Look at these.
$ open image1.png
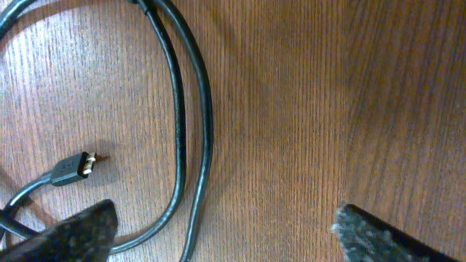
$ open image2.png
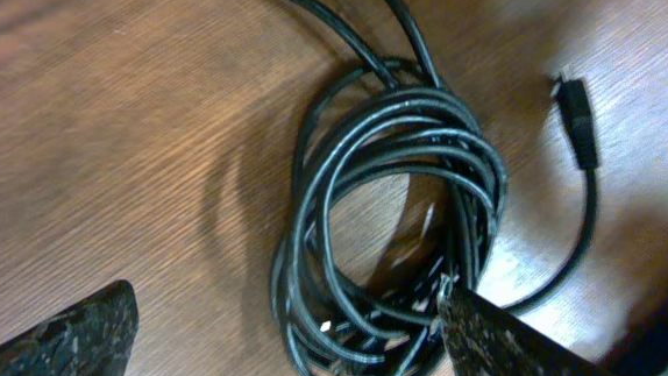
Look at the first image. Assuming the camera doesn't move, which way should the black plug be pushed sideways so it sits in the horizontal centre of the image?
right
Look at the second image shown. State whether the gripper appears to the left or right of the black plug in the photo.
left
